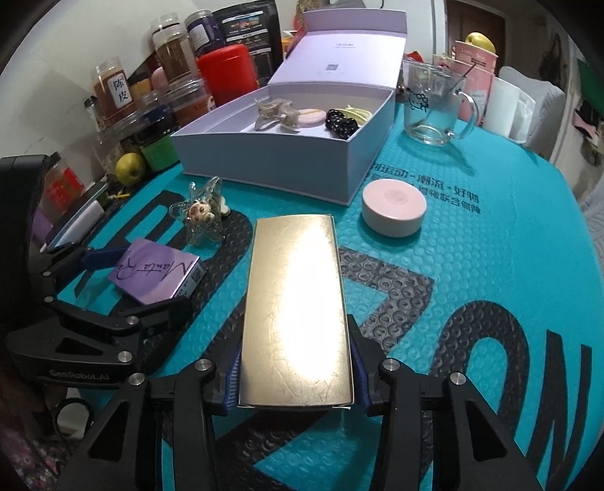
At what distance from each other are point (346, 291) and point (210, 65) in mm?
405

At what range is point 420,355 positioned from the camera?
10.8 cm

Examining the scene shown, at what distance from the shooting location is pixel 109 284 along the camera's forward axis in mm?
168

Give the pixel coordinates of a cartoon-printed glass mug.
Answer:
(433,110)

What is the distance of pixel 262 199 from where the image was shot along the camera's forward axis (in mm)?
206

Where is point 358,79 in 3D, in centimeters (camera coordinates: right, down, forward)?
(9.3, -27.2, 26.8)

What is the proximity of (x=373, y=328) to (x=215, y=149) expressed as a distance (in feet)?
0.703

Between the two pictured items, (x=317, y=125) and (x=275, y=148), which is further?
(x=317, y=125)

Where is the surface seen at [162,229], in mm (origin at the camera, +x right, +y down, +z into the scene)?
(-136, -28, 204)

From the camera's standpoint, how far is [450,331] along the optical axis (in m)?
0.112

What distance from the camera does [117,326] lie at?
8.7 centimetres

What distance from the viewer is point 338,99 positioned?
11.83 inches

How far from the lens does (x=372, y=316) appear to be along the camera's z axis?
0.419 ft

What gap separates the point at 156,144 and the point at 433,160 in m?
0.367

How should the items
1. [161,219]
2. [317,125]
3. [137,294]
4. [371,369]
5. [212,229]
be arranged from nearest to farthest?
[371,369] < [137,294] < [212,229] < [161,219] < [317,125]

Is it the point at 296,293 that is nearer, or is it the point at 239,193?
the point at 296,293

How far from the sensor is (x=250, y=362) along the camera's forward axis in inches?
3.51

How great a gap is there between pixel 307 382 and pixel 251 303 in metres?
0.043
